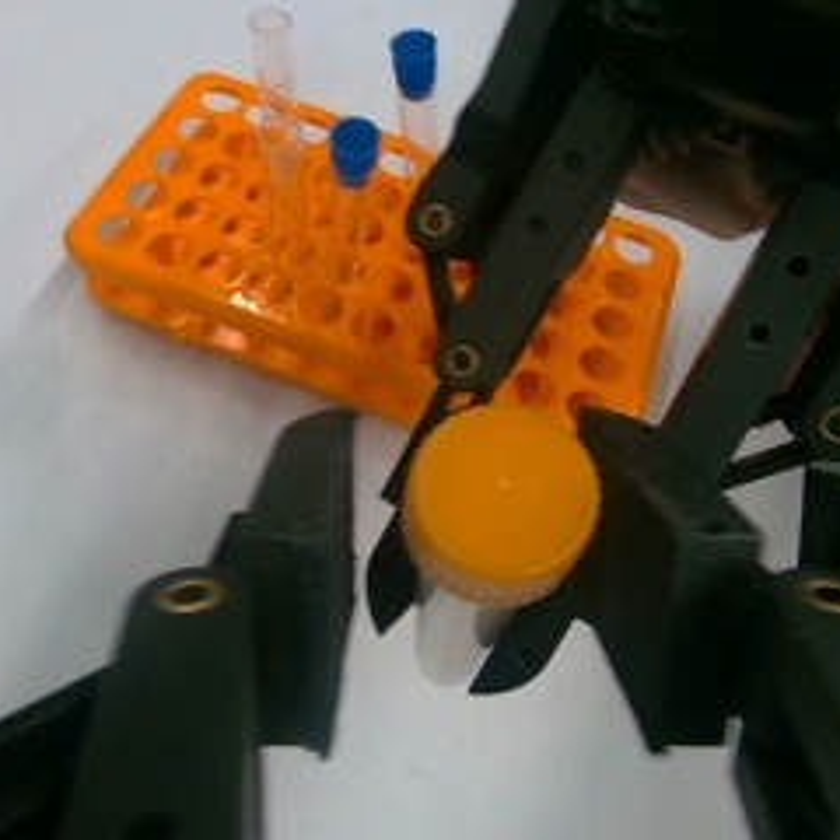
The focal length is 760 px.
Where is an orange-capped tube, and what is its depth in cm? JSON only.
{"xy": [502, 502], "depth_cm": 9.0}
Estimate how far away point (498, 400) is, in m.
0.289
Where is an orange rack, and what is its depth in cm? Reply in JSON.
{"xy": [187, 271], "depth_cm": 30.3}
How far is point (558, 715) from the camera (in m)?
0.286
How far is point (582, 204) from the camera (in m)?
0.123
